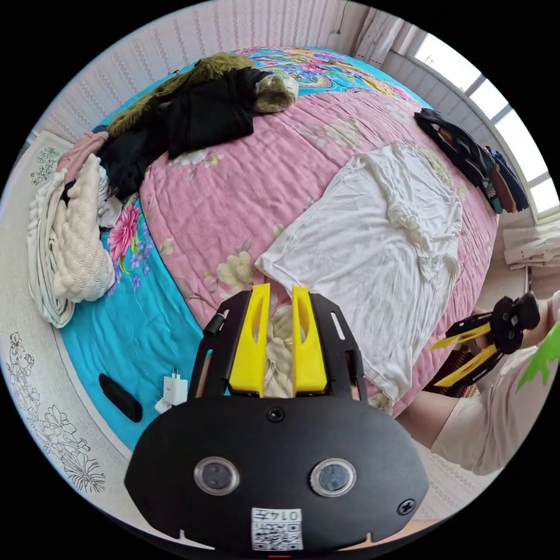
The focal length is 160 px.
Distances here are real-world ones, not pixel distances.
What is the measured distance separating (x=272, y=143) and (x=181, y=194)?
0.724 feet

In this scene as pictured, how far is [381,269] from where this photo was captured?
0.267 m

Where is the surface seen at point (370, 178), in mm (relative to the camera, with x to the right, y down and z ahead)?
(193, -231, 279)

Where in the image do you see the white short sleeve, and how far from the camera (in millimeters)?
(378, 245), 269 millimeters

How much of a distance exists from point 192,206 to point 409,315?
46.2 cm

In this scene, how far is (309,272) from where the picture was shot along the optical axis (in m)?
0.260

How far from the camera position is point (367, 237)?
26.9cm

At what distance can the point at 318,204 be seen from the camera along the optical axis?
0.874 ft

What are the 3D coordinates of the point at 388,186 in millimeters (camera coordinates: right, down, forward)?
(243, -222, 284)

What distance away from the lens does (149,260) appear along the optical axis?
256mm

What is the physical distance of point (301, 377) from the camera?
0.208 ft

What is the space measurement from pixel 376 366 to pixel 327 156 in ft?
1.409

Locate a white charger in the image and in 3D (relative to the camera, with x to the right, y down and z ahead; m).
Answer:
(172, 391), at (-0.198, 0.192, 0.220)

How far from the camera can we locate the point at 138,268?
25.4cm

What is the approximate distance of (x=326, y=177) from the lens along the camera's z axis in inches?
10.96

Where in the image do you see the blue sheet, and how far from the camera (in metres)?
(140,326), 0.243 metres

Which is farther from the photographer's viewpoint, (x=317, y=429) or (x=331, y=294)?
(x=331, y=294)

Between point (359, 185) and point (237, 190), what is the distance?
0.240 metres

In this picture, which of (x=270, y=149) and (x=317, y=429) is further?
(x=270, y=149)

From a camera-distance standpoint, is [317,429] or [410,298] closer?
[317,429]

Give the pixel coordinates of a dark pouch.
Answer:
[119,396]
